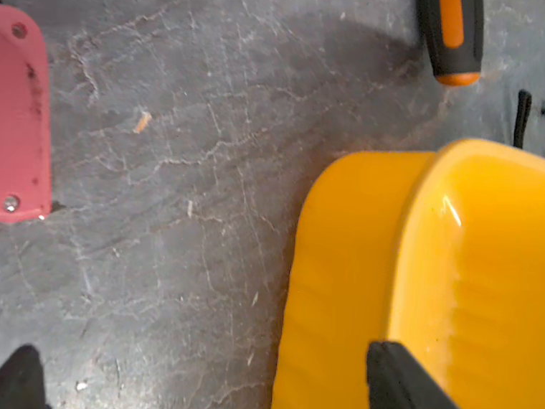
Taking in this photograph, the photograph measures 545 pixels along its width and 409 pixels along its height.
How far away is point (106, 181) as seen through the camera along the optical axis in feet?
0.555

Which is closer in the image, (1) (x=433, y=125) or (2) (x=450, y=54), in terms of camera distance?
(2) (x=450, y=54)

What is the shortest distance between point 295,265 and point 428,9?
14.9cm

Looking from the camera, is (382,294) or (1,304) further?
(382,294)

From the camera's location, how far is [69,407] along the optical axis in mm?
175

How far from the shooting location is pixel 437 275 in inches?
12.44

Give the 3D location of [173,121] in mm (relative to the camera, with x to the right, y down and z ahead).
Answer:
(-39, -31, 183)

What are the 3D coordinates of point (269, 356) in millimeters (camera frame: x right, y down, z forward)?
(-4, 62, 236)

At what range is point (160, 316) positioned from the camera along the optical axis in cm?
19.4

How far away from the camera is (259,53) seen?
20.5 cm

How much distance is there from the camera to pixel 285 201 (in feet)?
0.751

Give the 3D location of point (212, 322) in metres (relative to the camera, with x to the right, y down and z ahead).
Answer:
(-0.026, 0.044, 0.212)

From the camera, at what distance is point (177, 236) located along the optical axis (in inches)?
7.61

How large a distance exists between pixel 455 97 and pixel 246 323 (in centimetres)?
18.8

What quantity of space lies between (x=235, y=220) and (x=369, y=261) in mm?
56

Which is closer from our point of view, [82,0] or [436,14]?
[82,0]

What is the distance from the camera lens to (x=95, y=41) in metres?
0.156

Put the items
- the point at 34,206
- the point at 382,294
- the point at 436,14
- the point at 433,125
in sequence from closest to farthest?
the point at 34,206 → the point at 382,294 → the point at 436,14 → the point at 433,125

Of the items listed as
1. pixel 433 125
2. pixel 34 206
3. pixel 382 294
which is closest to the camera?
pixel 34 206

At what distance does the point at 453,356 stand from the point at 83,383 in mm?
221

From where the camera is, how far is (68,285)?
16.7 centimetres

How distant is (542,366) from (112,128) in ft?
0.815
